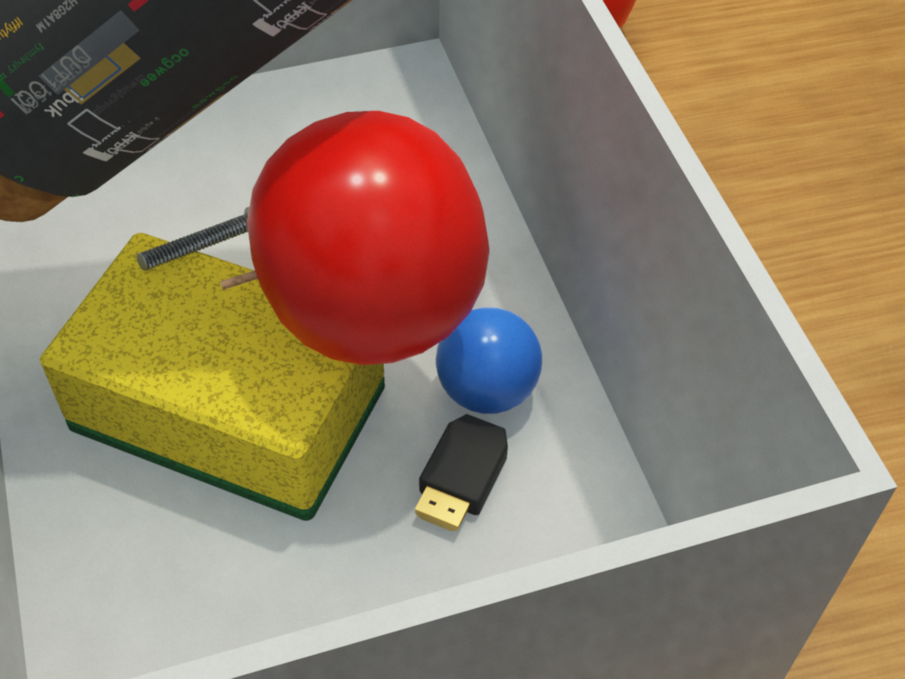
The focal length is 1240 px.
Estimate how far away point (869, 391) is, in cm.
41.1
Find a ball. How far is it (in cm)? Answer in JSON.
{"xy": [489, 361], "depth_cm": 37.5}
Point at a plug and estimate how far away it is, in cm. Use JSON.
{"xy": [461, 471], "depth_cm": 37.6}
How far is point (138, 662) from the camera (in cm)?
34.8
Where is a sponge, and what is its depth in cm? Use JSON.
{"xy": [207, 381], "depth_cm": 35.8}
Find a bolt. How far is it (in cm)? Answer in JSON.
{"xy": [193, 242], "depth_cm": 38.4}
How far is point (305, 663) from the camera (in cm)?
22.9
